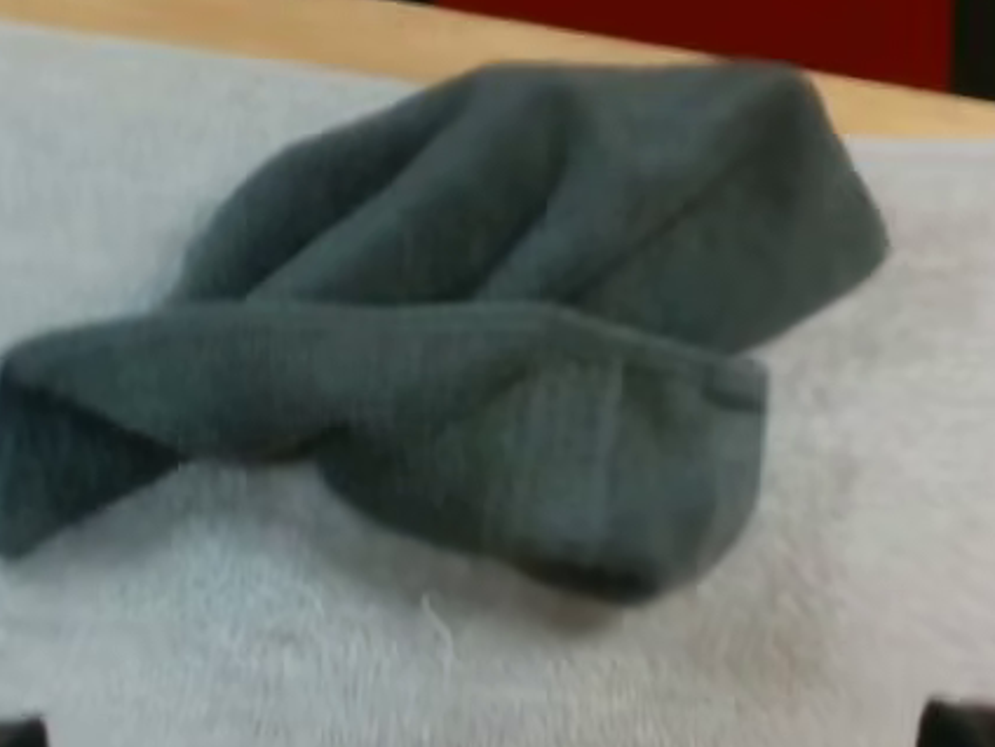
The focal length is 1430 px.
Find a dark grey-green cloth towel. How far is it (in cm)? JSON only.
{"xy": [482, 301], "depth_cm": 35.1}
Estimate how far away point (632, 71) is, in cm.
39.7
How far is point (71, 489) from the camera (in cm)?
35.5
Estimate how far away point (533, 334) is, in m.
0.35
